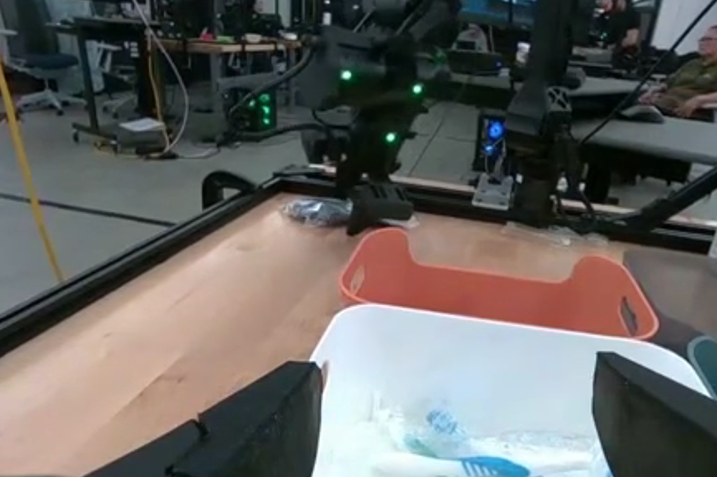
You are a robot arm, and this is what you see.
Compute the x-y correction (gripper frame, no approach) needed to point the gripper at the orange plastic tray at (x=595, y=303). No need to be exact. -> Right: 14 centimetres / down: 11 centimetres.
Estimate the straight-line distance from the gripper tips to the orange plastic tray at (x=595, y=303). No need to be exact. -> 35 centimetres.
